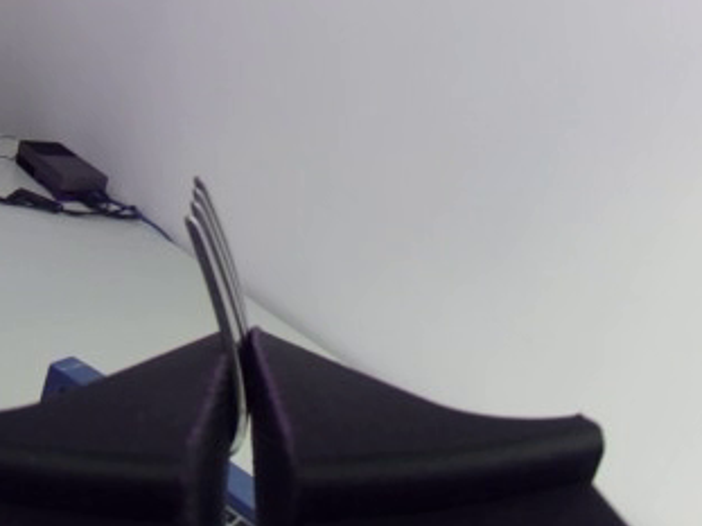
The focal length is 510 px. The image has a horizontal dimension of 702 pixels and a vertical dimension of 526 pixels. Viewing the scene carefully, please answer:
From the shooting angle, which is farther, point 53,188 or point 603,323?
point 53,188

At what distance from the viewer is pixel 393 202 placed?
2.415 feet

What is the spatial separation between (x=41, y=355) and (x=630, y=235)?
72.4 cm

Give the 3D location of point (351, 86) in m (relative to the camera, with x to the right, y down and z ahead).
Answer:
(0.005, -0.264, 0.745)

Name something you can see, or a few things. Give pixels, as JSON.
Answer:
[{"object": "tines", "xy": [206, 233]}]

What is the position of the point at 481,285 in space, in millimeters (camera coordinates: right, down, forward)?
(180, 33, 688)

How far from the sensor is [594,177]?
0.599 m

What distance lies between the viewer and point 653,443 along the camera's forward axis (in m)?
0.583

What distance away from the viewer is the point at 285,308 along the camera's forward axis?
0.845m

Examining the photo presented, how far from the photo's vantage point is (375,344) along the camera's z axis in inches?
30.41

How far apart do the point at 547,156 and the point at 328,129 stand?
335mm

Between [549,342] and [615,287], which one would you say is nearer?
[615,287]

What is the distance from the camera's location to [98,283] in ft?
2.295

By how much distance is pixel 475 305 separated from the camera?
27.34 inches

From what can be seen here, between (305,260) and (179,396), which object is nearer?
(179,396)

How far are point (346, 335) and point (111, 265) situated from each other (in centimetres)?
39.4

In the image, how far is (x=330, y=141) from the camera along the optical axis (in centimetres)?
77.2

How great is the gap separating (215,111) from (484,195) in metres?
0.504
